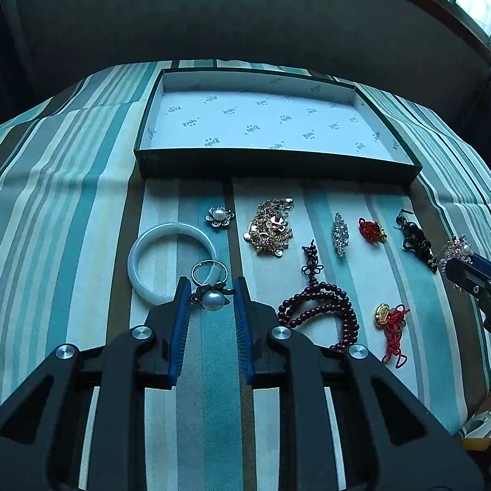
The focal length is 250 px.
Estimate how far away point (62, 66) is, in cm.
61.3
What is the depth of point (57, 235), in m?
0.198
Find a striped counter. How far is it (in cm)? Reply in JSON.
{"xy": [29, 225], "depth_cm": 20.2}
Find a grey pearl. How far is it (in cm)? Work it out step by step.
Location: (211, 297)
Edge pixels: (201, 298), (226, 302)
Size in the image = √((226 − 201)² + (302 − 298)²) = 25 px
Actual size ≈ 1.2 cm
Distance = focal length × actual size ÷ size in the image = 250 × 1.2 ÷ 25 = 12.0 cm
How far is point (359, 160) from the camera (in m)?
0.221
